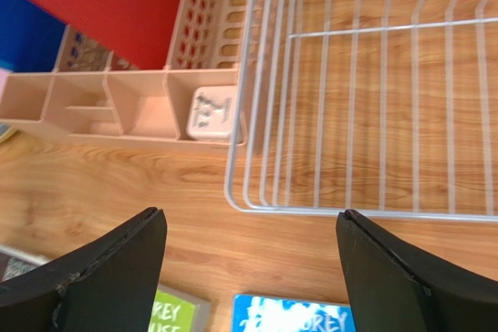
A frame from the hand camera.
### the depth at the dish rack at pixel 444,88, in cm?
39.5

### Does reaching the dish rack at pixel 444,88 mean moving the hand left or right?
right

